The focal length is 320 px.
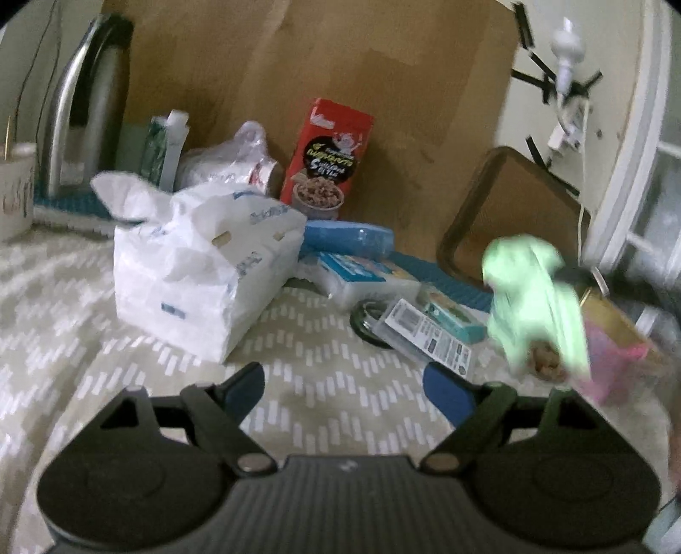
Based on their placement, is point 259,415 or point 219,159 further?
point 219,159

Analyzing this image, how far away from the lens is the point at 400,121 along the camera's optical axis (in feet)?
1.53

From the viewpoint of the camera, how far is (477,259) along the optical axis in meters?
0.57

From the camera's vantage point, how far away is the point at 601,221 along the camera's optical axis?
23.04 inches

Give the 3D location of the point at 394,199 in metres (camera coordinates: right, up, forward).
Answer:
(0.091, 0.133, 0.524)

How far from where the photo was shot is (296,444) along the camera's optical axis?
0.14 m

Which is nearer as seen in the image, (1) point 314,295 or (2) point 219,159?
(1) point 314,295

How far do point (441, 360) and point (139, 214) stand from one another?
0.731 ft

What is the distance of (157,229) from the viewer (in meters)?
0.15

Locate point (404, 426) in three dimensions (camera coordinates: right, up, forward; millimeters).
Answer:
(38, -88, 170)

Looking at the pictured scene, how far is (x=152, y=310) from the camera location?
0.513 feet

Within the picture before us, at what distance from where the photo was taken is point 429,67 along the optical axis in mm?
423

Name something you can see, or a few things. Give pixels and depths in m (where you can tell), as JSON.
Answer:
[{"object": "counter", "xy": [140, 375], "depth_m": 0.137}, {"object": "white-and-blue pack", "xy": [362, 277], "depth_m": 0.265}, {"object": "red cereal box", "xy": [326, 158], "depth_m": 0.380}, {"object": "mug", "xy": [14, 192]}, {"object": "dark ring", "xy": [366, 320]}, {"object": "blue mat", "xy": [451, 290]}]

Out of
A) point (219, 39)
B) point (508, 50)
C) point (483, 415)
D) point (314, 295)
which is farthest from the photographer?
point (508, 50)

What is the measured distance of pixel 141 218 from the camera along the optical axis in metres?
0.16

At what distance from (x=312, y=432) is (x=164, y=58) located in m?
0.55

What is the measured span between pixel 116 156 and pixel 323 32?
35.8cm

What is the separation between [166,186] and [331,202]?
0.23m
